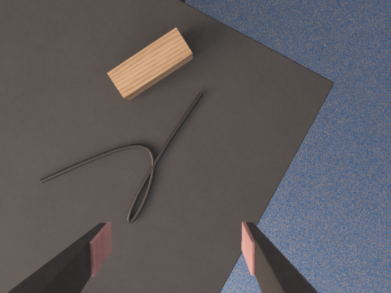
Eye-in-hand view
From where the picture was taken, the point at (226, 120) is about 46.9 centimetres away.
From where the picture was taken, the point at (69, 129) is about 46.9 centimetres away.
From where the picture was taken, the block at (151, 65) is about 42.1 centimetres away.
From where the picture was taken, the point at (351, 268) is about 118.9 centimetres away.
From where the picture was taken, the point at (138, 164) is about 47.4 centimetres away.
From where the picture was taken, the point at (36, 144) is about 47.1 centimetres away.
